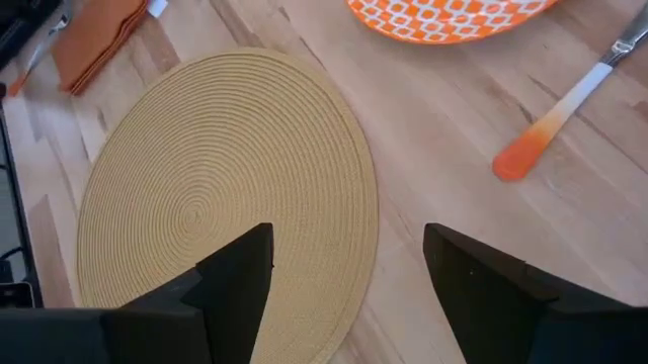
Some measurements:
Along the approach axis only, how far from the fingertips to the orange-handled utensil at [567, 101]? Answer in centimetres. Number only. 13.6
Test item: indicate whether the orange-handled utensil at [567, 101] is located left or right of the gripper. right
